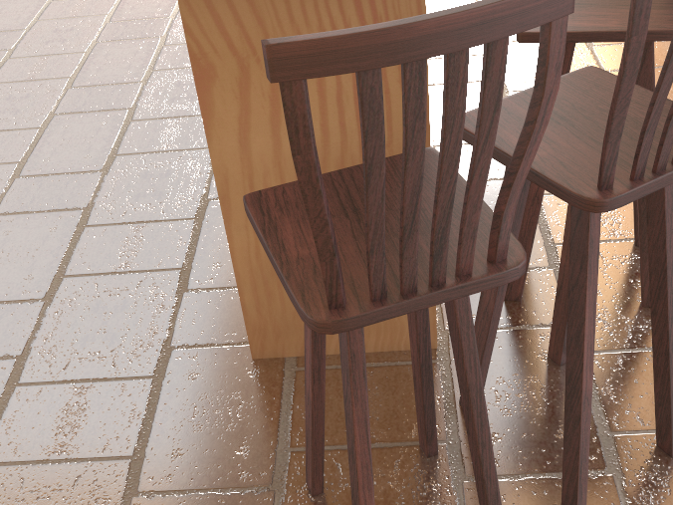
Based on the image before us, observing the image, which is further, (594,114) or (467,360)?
(594,114)

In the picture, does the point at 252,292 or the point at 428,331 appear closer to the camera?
the point at 428,331

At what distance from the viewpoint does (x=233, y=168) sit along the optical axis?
2.18 meters

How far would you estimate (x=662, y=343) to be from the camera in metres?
1.96

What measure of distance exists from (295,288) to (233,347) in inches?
48.9

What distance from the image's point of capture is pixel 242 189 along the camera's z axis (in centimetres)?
222

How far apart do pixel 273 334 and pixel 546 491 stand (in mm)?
866

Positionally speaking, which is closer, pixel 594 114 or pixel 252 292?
pixel 594 114

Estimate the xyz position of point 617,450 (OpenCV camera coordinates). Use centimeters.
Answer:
(69, 49, 216)

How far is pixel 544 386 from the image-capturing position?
2.36 m

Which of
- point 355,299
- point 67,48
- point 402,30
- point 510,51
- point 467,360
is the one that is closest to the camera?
point 402,30

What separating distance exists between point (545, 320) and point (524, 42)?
0.84 m

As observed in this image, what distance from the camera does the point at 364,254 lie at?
4.81ft

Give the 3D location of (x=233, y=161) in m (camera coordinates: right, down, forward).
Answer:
(-0.25, -0.22, 2.17)

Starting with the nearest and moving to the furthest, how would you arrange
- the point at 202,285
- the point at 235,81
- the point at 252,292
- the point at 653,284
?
the point at 653,284, the point at 235,81, the point at 252,292, the point at 202,285

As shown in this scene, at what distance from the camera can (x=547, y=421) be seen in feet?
7.40

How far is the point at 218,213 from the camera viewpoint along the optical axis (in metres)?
3.21

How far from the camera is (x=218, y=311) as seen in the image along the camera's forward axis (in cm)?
275

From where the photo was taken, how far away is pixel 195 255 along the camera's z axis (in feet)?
9.88

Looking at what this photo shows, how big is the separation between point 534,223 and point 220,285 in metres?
1.02

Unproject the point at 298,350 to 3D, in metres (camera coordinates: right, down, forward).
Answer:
(-0.11, 0.28, 2.53)

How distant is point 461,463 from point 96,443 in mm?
967

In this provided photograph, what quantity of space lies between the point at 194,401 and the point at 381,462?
22.5 inches
